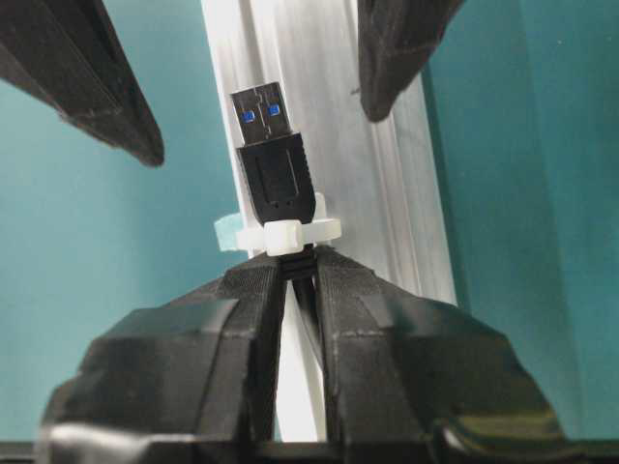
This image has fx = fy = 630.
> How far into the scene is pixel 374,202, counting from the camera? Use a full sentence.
Pixel 374,202 is at a depth of 198 mm.
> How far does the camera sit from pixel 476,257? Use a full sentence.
The distance between the lens and pixel 476,257 is 216 mm.
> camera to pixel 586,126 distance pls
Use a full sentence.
From where the picture was taken, pixel 586,126 is about 213 mm away.
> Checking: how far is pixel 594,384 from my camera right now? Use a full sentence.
From where the picture was taken, pixel 594,384 is about 221 mm away.
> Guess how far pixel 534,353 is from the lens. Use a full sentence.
Pixel 534,353 has a depth from the camera of 219 mm.
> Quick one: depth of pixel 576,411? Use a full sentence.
The photo places pixel 576,411 at a depth of 222 mm.
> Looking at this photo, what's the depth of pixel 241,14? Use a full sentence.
Judging by eye, pixel 241,14 is 195 mm from the camera.
